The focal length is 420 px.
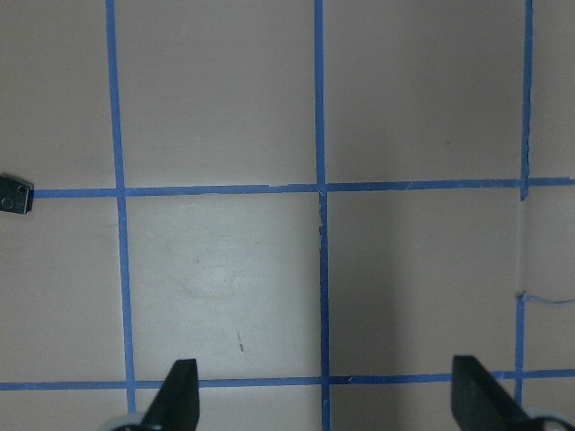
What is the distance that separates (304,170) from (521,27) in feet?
0.98

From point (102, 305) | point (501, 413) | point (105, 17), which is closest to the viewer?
point (501, 413)

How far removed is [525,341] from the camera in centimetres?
52.5

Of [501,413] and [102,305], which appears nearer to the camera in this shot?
[501,413]

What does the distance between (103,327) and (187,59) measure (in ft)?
1.11

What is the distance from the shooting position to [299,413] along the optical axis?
533 mm

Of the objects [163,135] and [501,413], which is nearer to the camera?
[501,413]

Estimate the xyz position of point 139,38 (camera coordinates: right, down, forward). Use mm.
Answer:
(-176, -201, 477)

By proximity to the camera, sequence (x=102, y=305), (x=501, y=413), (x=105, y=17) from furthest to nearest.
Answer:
(x=102, y=305) > (x=105, y=17) > (x=501, y=413)

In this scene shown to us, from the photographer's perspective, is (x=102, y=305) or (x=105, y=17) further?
(x=102, y=305)

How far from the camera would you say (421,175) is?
0.50 m

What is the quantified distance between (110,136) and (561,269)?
0.57 metres

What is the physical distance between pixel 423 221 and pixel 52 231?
1.459 ft

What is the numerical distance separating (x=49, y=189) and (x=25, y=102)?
10.3 centimetres

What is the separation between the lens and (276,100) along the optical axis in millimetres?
487

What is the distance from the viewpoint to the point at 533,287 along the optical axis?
1.698ft

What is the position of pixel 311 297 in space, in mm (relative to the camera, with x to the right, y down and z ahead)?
(20, 102, 515)

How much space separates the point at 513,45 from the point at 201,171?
0.39 meters

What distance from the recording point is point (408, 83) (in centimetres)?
48.7

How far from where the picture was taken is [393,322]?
0.52 metres

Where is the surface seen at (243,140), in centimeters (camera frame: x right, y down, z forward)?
(-6.1, -8.7, 49.3)

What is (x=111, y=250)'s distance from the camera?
0.51m

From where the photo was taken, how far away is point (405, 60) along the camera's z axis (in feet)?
1.59
